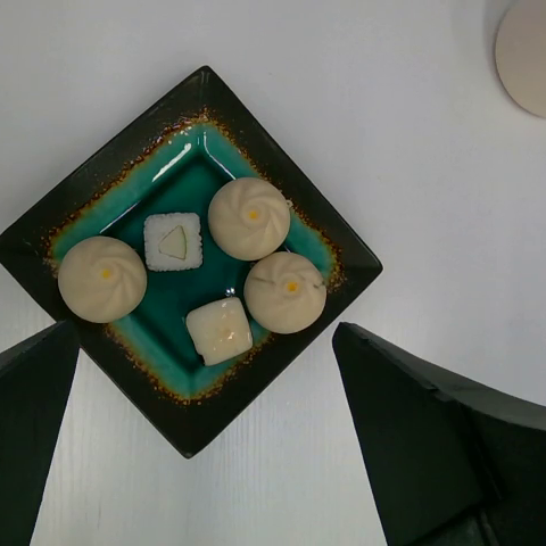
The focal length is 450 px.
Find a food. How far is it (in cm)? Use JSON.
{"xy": [102, 275], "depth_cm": 28.6}
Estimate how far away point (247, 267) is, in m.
0.339
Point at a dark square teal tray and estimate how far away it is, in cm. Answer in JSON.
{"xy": [198, 141], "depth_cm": 33.2}
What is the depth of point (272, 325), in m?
0.314
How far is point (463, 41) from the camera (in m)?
0.379
